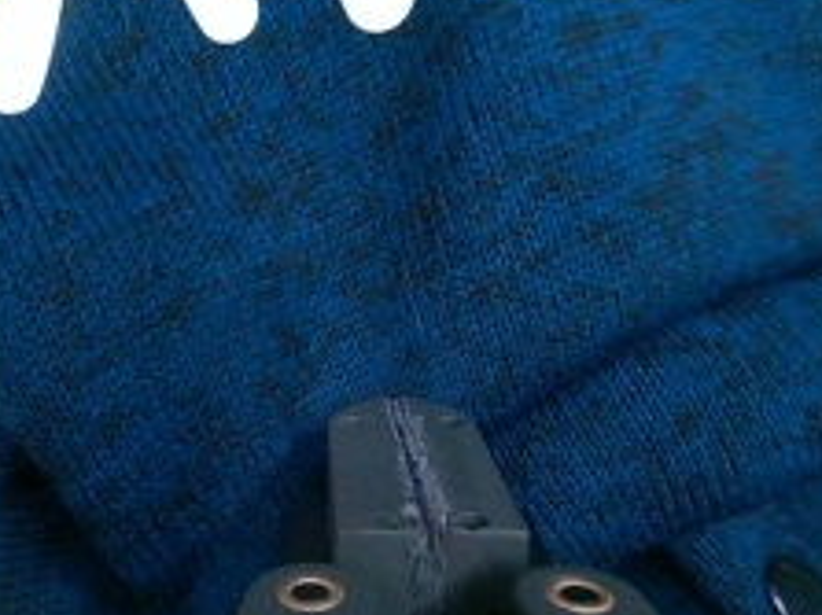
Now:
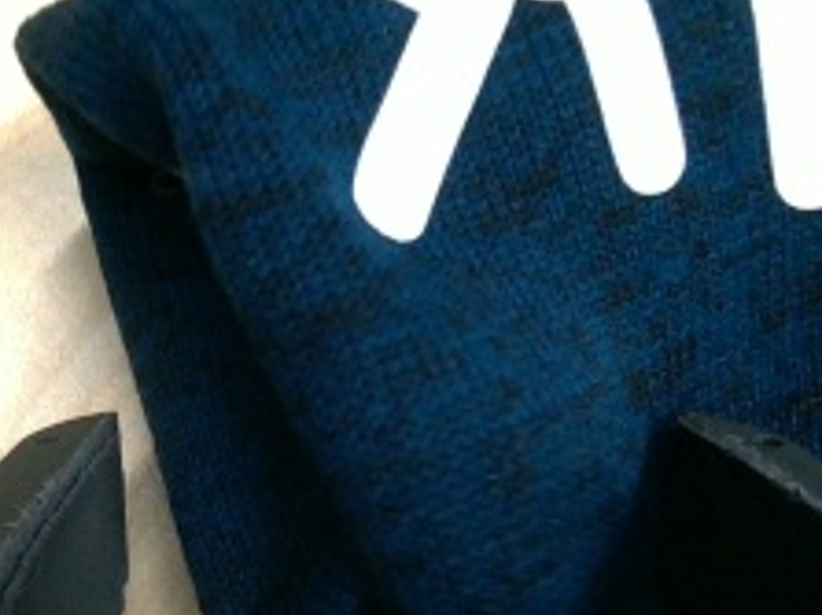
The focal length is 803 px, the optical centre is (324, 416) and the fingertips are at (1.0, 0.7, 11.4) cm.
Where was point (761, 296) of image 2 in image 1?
[371, 117]
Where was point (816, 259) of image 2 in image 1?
[404, 73]
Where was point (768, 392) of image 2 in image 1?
[399, 201]
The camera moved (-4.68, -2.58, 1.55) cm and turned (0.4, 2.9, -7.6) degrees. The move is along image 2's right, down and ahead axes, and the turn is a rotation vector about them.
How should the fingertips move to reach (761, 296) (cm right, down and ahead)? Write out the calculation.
Same point in image 1: (371, 117)
Lens distortion: small
Corrected for the turn = (371, 117) rotated by (-0.4, -2.9, 7.6) degrees = (369, 130)
Disparity in x = 369 − 761 = -392 px
Pixels from centre = 369 − 324 = 45 px
Depth = (focal length × move right − pixels from centre × move ahead) / disparity = (803 × (-4.68) − 45 × 1.55) / (-392) = (-3758.04 − 69.75) / (-392) = -3827.79 / (-392) = 9.8 cm
Right of the camera = (x − centre x) × depth / focal length = (761 − 324) × 9.8 / 803 = 5.3 cm
Down from the camera = (y − centre y) × depth / focal length = (296 − 416) × 9.8 / 803 = -1.5 cm
From the fingertips = (right, down, depth) − fingertips = (5.3, -1.5, 9.8) − (1.0, 0.7, 11.4) = (4.3, -2.2, -1.6) cm
Between the fingers? no
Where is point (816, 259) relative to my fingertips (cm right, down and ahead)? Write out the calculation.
Same point in image 1: (404, 73)
Lens distortion: small
Corrected for the turn = (404, 73) rotated by (-0.4, -2.9, 7.6) degrees = (407, 92)
Disparity in x = 407 − 816 = -409 px
Pixels from centre = 407 − 324 = 83 px
Depth = (focal length × move right − pixels from centre × move ahead) / disparity = (803 × (-4.68) − 83 × 1.55) / (-409) = (-3758.04 − 128.65) / (-409) = -3886.69 / (-409) = 9.5 cm
Right of the camera = (x − centre x) × depth / focal length = (816 − 324) × 9.5 / 803 = 5.8 cm
Down from the camera = (y − centre y) × depth / focal length = (259 − 416) × 9.5 / 803 = -1.9 cm
From the fingertips = (right, down, depth) − fingertips = (5.8, -1.9, 9.5) − (1.0, 0.7, 11.4) = (4.8, -2.6, -1.9) cm
Between the fingers? no
